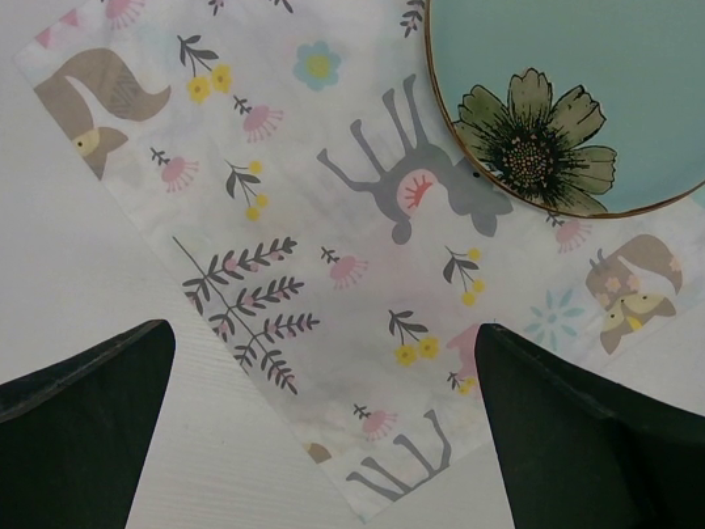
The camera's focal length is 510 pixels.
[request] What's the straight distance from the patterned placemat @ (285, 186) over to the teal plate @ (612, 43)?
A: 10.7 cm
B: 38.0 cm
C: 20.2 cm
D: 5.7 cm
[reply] C
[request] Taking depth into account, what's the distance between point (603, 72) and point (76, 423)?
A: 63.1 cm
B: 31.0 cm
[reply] B
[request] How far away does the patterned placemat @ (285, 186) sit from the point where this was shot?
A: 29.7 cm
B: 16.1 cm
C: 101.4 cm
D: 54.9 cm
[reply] A
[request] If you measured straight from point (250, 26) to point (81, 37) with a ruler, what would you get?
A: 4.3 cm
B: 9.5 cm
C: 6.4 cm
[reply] B
